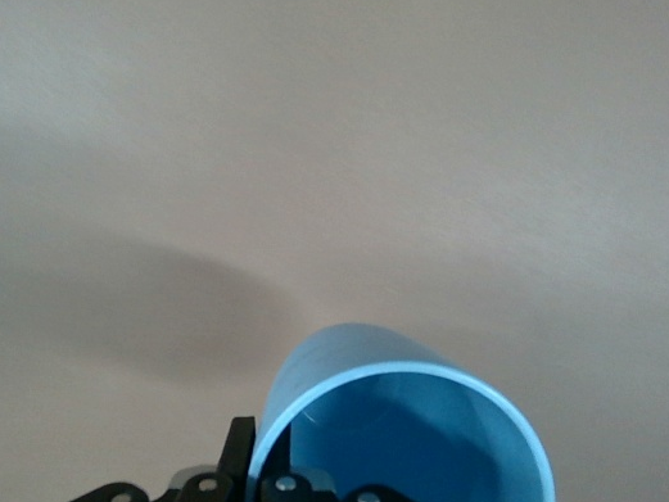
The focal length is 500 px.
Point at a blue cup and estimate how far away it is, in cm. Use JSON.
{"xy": [379, 411], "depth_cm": 22.6}
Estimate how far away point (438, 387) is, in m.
0.192
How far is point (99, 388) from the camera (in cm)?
30.1
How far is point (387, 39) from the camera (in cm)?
27.3
